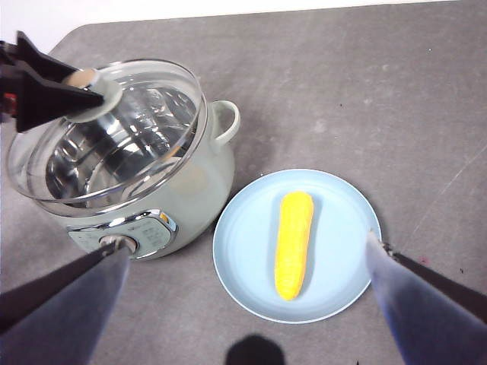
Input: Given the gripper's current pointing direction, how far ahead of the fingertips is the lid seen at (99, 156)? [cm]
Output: Roughly 35.9 cm
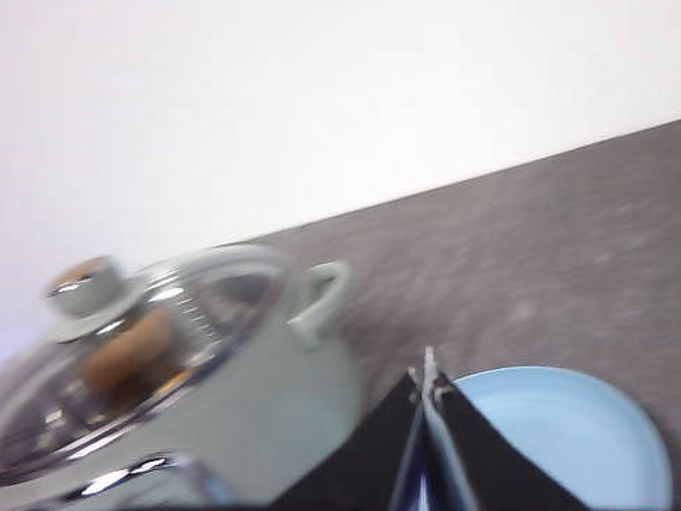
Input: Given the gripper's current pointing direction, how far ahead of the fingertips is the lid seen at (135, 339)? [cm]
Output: Roughly 25.9 cm
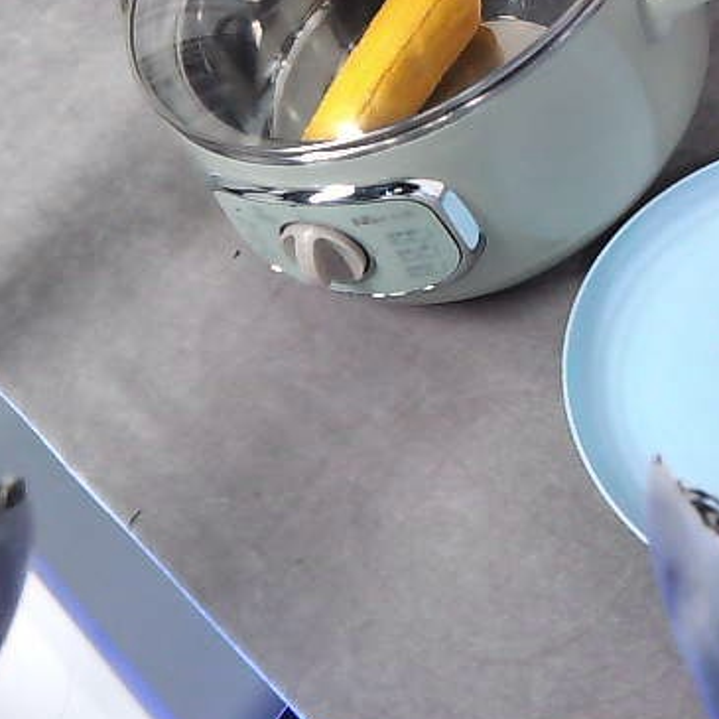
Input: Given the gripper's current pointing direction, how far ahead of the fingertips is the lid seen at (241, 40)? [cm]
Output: Roughly 35.2 cm
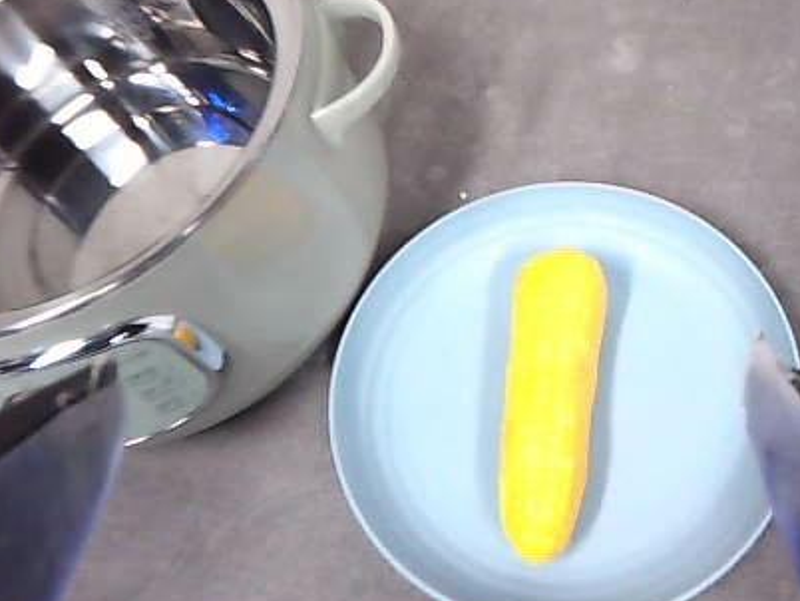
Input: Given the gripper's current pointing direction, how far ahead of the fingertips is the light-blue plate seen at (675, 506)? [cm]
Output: Roughly 18.0 cm
